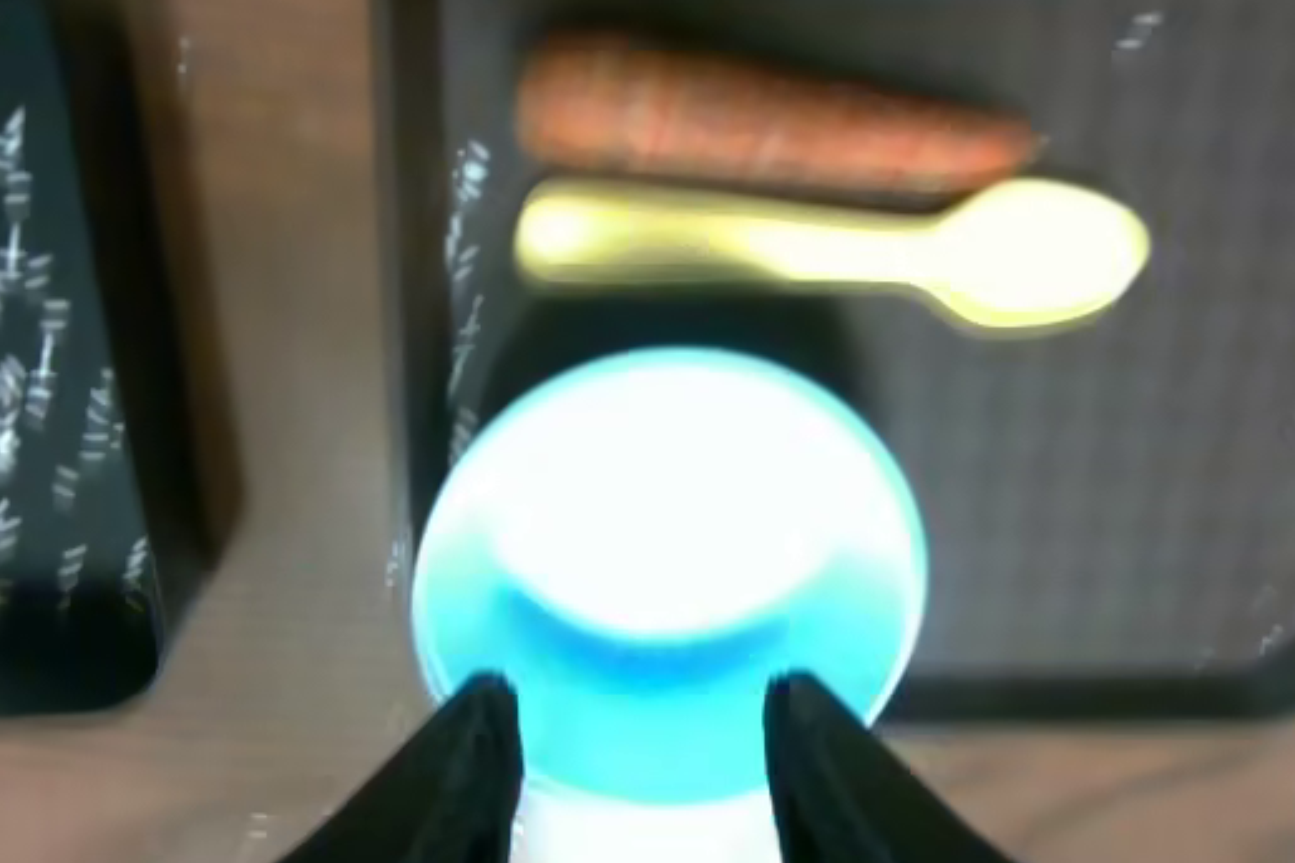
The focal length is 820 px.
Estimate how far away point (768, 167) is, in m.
0.197
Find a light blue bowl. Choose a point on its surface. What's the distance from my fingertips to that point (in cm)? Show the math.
Where the fingertips would meet: pixel (627, 713), depth ≈ 9.5 cm
Light blue bowl: pixel (637, 690), depth ≈ 23.1 cm
Ahead = object depth − fingertip depth = 23.1 − 9.5 = 13.6 cm
Right of the fingertips ≈ 0.2 cm
Down from the fingertips ≈ 4.2 cm
Straight-line distance = √(ahead² + right² + down²) = √(13.6² + 0.2² + 4.2²) = 14.2 cm
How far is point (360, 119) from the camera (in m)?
0.207
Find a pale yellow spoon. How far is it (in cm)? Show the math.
Position in the image: (1022, 260)
Opposite edges: (516, 254), (1147, 254)
Apparent size = 1147 − 516 = 631 px
True size ≈ 16.3 cm
Depth = focal length × true size ÷ apparent size = 820 × 16.3 ÷ 631 = 21.2 cm
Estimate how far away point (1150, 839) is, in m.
0.275
